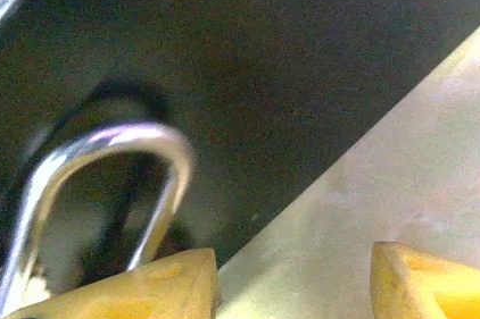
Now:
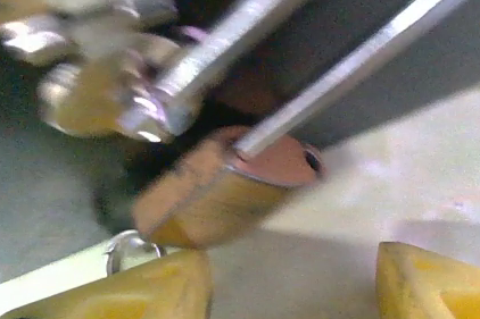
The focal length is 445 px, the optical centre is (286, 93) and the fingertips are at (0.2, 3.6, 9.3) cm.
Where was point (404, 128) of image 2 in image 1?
[357, 150]
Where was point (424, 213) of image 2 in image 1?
[388, 232]
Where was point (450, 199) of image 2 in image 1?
[411, 210]
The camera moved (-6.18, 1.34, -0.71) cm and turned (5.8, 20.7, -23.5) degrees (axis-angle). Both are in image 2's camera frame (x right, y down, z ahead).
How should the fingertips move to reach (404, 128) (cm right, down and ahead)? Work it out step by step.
In image 1: (357, 150)
Lens distortion: small
With the camera's turn undone = (357, 150) rotated by (-5.8, -20.7, 23.5) degrees = (159, 188)
Disparity in x = 159 - 404 = -245 px
Pixels from centre = 159 - 286 = -127 px
Depth = (focal length * move right - pixels from centre * move ahead) / disparity = (445 * (-6.18) - (-127) * (-0.71)) / (-245) = (-2750.1 - 90.17) / (-245) = -2840.27 / (-245) = 11.6 cm
Right of the camera = (x - centre x) * depth / focal length = (404 - 286) * 11.6 / 445 = 3.1 cm
Down from the camera = (y - centre y) * depth / focal length = (128 - 93) * 11.6 / 445 = 0.9 cm
From the fingertips = (right, down, depth) - fingertips = (3.1, 0.9, 11.6) - (0.2, 3.6, 9.3) = (2.9, -2.7, 2.3) cm
Between the fingers? no
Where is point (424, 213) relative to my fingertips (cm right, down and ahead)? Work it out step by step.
In image 1: (388, 232)
Lens distortion: small
With the camera's turn undone = (388, 232) rotated by (-5.8, -20.7, 23.5) degrees = (154, 281)
Disparity in x = 154 - 424 = -270 px
Pixels from centre = 154 - 286 = -132 px
Depth = (focal length * move right - pixels from centre * move ahead) / disparity = (445 * (-6.18) - (-132) * (-0.71)) / (-270) = (-2750.1 - 93.72) / (-270) = -2843.82 / (-270) = 10.5 cm
Right of the camera = (x - centre x) * depth / focal length = (424 - 286) * 10.5 / 445 = 3.3 cm
Down from the camera = (y - centre y) * depth / focal length = (213 - 93) * 10.5 / 445 = 2.8 cm
From the fingertips = (right, down, depth) - fingertips = (3.3, 2.8, 10.5) - (0.2, 3.6, 9.3) = (3.1, -0.8, 1.2) cm
Between the fingers? maybe
